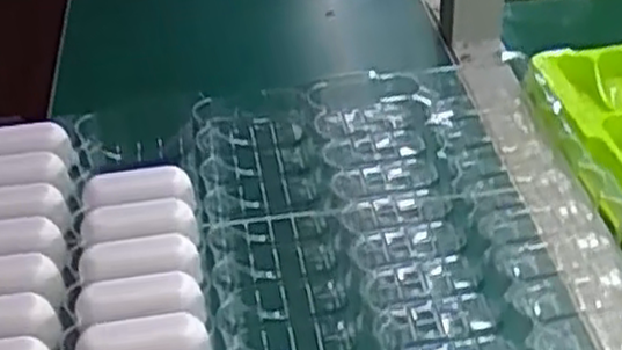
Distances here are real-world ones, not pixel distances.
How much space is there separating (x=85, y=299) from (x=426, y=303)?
0.574ft

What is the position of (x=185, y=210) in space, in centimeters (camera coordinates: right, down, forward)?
(-7.0, 2.0, 49.7)

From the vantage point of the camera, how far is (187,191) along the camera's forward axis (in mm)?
508

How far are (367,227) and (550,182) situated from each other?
119mm

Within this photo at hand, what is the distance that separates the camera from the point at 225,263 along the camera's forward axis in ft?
1.549

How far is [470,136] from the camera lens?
56.9cm

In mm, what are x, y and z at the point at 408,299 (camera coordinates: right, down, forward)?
(51, 66, 459)

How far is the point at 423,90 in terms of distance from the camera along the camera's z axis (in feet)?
1.883

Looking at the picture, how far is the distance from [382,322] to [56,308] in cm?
16.6

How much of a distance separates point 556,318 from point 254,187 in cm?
20.2

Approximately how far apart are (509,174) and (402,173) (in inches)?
2.57

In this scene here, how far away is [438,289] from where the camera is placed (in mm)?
467

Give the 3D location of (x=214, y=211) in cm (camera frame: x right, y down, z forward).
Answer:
(-5.5, 2.1, 51.1)

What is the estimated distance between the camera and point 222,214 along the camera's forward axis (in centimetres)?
51.3

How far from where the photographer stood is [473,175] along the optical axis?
1.778 feet

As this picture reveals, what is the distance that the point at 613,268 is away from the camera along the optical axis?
468 millimetres

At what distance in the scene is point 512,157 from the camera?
1.824ft
